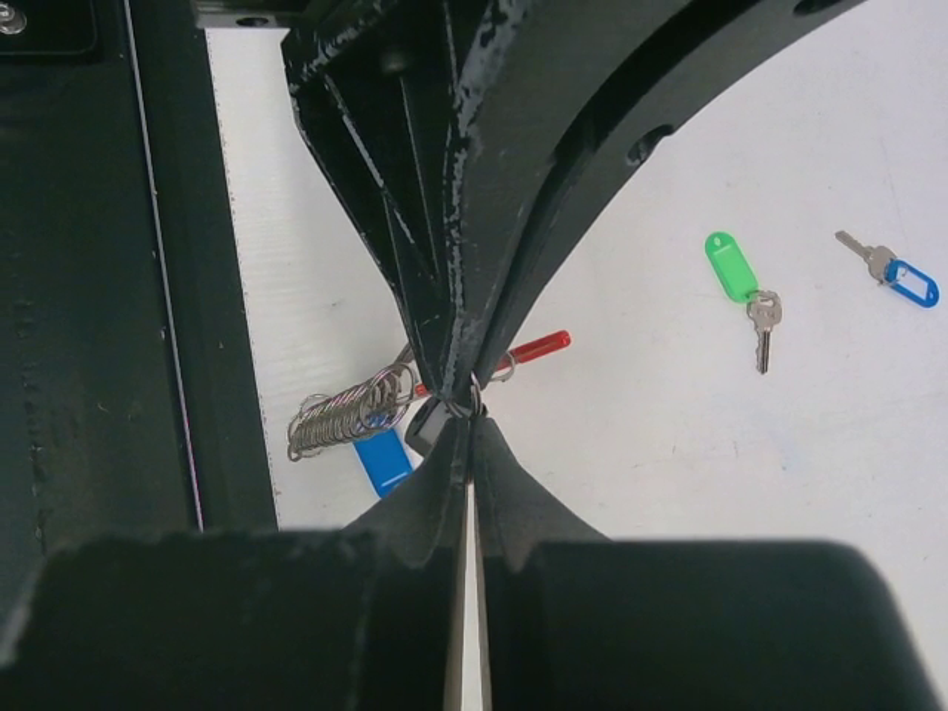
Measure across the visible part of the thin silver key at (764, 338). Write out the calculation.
True span ≈ 5.3 cm
Opposite edges: (764, 291), (764, 374)
Span in the image = 374 - 291 = 83 px
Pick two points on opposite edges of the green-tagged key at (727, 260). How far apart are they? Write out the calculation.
True span ≈ 4.8 cm
Opposite edges: (714, 233), (748, 300)
Span in the image = √((748 - 714)² + (300 - 233)²) = 75 px
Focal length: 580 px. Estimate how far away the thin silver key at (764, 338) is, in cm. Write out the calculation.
Depth = focal length × true span / span in the image = 580 × 5.3 / 83 = 37.0 cm
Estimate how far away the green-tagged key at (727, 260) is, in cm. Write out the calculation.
Depth = focal length × true span / span in the image = 580 × 4.8 / 75 = 37.1 cm
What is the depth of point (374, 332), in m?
0.306
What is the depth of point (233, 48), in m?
0.306
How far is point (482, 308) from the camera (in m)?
0.120
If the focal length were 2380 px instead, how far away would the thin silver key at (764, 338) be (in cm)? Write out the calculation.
Depth = focal length × true span / span in the image = 2380 × 5.3 / 83 = 152.0 cm
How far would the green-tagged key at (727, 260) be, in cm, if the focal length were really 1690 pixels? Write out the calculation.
Depth = focal length × true span / span in the image = 1690 × 4.8 / 75 = 108.2 cm
